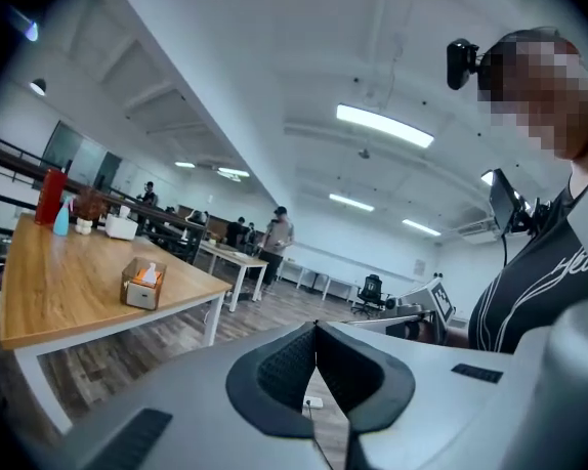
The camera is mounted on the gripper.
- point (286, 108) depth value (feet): 8.4
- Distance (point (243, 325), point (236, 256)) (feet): 3.2
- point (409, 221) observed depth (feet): 12.3
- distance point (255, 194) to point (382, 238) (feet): 15.3
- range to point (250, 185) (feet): 17.8
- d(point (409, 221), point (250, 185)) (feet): 17.3
